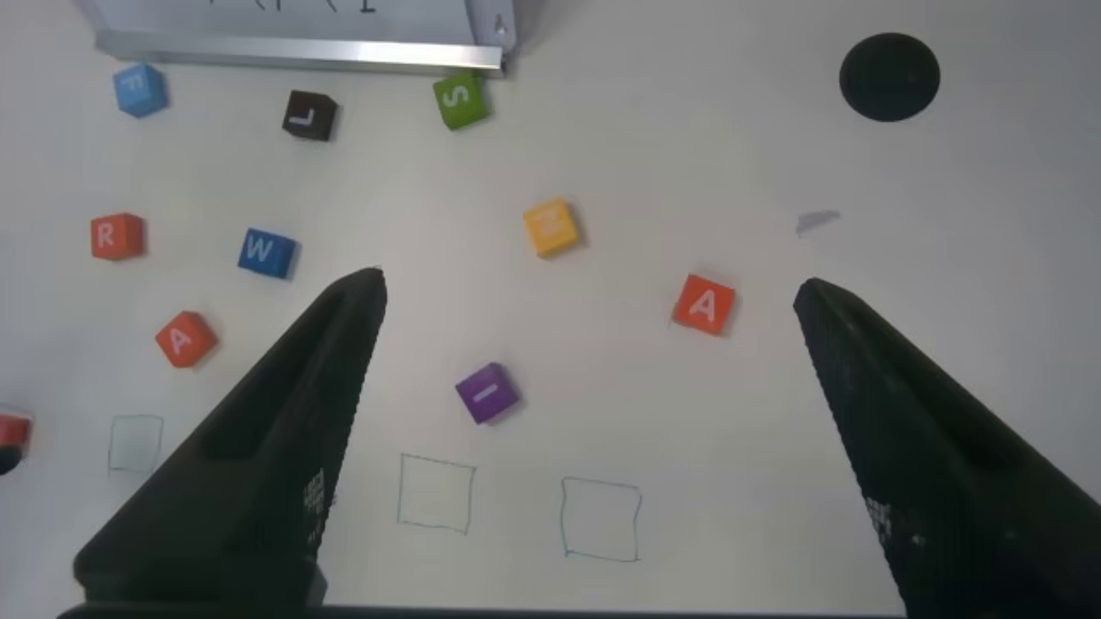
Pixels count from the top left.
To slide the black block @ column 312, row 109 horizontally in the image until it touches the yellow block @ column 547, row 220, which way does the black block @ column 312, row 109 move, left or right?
Right
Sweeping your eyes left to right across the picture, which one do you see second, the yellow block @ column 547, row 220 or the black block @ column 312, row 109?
The yellow block
